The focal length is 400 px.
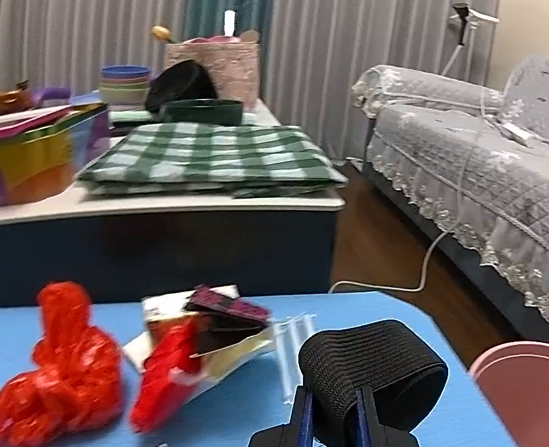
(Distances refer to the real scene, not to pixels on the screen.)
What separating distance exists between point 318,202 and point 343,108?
196.1 cm

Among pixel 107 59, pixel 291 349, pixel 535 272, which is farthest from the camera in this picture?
pixel 107 59

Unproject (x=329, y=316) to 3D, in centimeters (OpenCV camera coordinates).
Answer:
(5.2, 8.9, 37.1)

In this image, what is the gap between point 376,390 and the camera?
0.349 ft

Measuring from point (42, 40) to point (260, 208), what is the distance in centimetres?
220.9

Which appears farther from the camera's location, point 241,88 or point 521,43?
point 521,43

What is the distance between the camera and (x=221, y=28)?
1.925 m

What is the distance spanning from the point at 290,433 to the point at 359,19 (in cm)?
230.6

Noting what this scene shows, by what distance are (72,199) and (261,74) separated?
1885 millimetres

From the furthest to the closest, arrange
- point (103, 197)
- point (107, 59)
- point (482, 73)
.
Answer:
1. point (482, 73)
2. point (107, 59)
3. point (103, 197)

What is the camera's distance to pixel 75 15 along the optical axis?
1.783 metres

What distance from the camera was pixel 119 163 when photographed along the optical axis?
1.285ft

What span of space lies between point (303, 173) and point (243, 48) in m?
0.590

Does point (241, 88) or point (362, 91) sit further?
point (362, 91)

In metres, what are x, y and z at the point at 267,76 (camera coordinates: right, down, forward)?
(-0.058, -0.814, 2.095)

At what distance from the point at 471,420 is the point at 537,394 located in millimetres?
237

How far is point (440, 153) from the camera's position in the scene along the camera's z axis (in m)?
1.126

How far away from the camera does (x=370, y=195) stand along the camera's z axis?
5.780ft

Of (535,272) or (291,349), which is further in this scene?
(535,272)

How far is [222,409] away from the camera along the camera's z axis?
0.265 metres

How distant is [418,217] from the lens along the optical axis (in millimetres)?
1291

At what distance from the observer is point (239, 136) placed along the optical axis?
0.558 m

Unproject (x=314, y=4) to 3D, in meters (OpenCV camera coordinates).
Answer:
(0.167, -1.212, 1.951)
